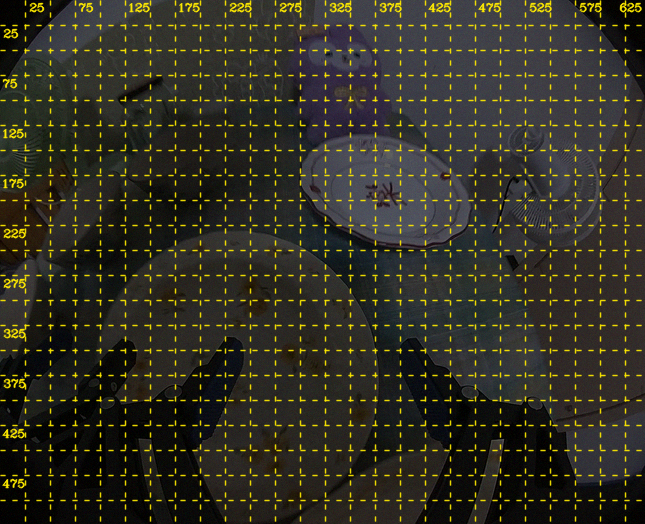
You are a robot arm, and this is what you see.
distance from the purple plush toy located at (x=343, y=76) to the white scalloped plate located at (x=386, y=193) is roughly 172 mm
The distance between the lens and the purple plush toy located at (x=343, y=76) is 241 mm.
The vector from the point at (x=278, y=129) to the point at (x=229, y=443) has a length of 393 mm.
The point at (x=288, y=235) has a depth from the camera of 225 mm.
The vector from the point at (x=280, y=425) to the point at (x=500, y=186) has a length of 833 mm.
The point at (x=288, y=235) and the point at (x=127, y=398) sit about 194 mm from each other.
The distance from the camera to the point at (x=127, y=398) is 119 mm.
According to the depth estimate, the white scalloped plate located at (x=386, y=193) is 250 mm from the camera.
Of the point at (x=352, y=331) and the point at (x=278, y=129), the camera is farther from the point at (x=278, y=129).
